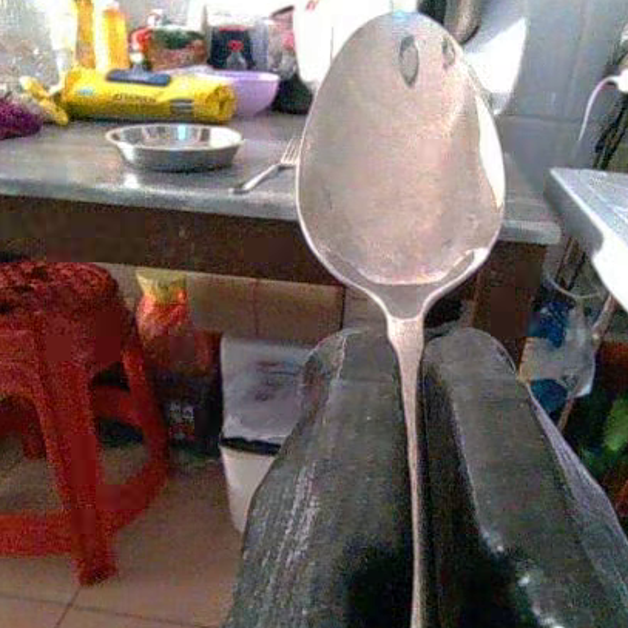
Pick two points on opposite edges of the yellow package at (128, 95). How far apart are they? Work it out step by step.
Actual size ≈ 25.6 cm
Edge pixels: (62, 92), (234, 101)
Size in pixels = √((234 - 62)² + (101 - 92)²) = 172 px
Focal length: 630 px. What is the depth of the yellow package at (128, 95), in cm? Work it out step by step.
Distance = focal length × actual size / size in pixels = 630 × 25.6 / 172 = 93.8 cm
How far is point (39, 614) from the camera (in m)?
1.015
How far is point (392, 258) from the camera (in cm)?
11.8
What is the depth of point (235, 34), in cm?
118.0
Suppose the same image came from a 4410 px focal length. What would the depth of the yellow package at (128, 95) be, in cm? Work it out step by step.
Distance = focal length × actual size / size in pixels = 4410 × 25.6 / 172 = 656.4 cm
